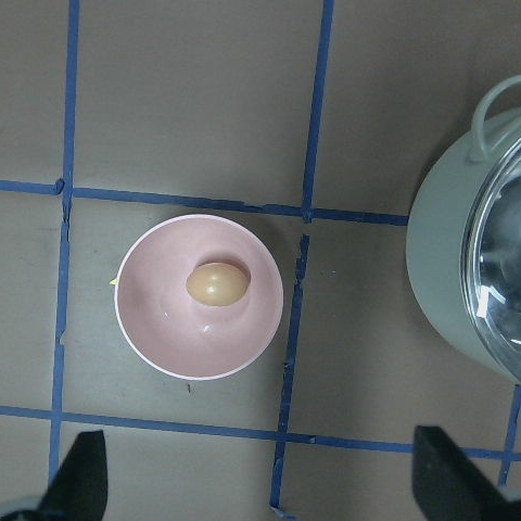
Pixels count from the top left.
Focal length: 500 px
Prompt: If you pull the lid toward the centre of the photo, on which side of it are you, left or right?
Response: left

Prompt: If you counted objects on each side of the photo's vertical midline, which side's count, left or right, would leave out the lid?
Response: left

